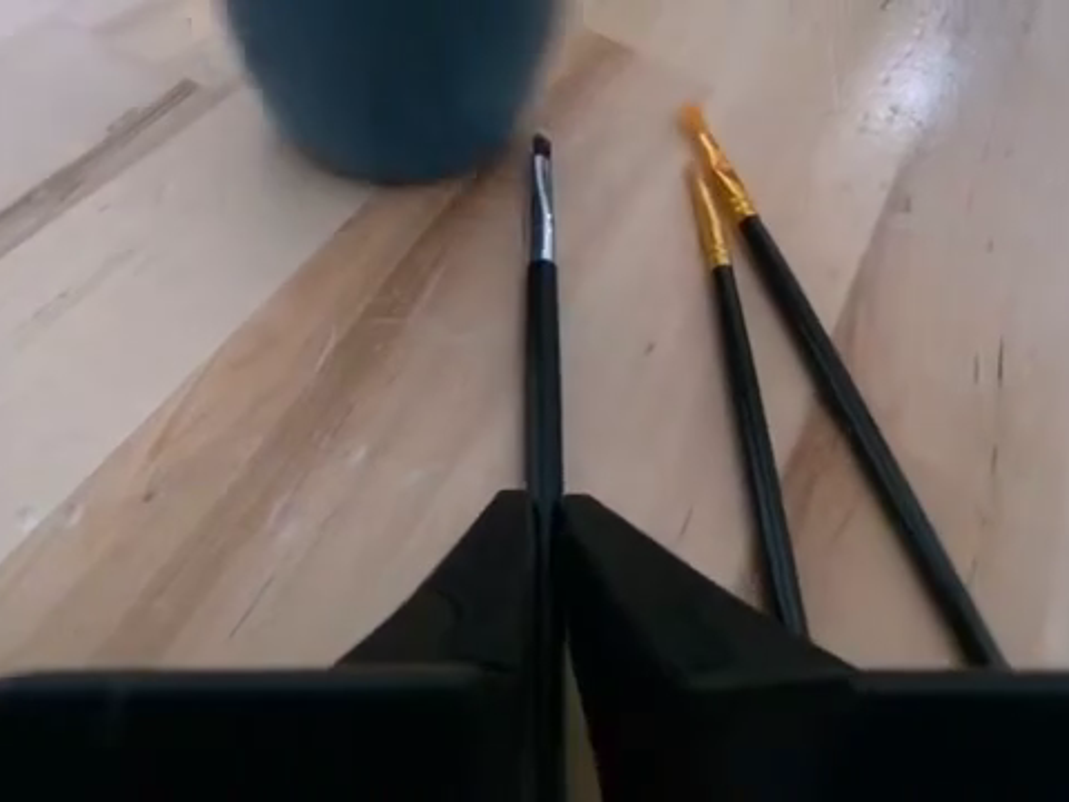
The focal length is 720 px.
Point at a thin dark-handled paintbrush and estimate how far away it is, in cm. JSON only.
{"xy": [836, 386], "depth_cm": 12.8}
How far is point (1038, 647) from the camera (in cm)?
11.2
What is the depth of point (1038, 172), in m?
0.165
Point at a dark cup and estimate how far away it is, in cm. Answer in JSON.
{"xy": [395, 79], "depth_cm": 11.8}
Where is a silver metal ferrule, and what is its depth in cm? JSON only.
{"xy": [544, 190], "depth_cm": 14.6}
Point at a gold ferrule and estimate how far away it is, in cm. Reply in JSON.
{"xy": [702, 192], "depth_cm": 15.0}
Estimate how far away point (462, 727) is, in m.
0.036
